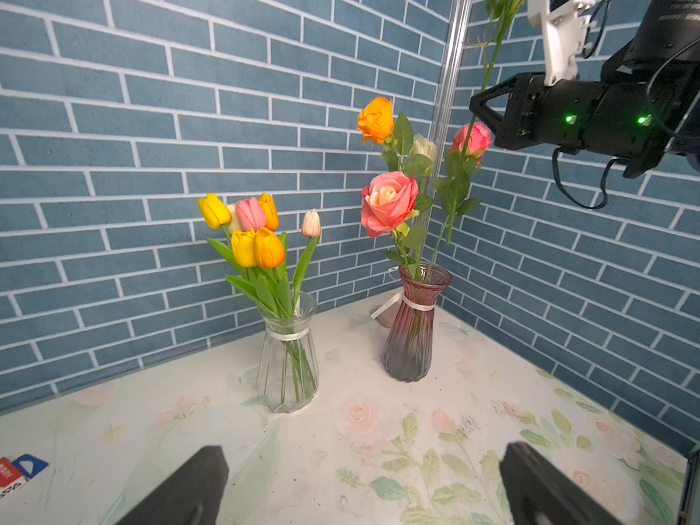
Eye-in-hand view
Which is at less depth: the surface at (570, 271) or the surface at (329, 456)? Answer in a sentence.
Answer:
Of the surface at (570, 271) and the surface at (329, 456), nearest the camera position is the surface at (329, 456).
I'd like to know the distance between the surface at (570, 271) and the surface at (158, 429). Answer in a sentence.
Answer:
Between the surface at (570, 271) and the surface at (158, 429), the distance is 33.0 inches.
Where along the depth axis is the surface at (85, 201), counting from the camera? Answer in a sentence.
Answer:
The z-distance from the camera to the surface at (85, 201) is 18.0 inches.
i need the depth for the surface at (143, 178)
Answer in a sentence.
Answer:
The surface at (143, 178) appears at a camera distance of 19.3 inches.
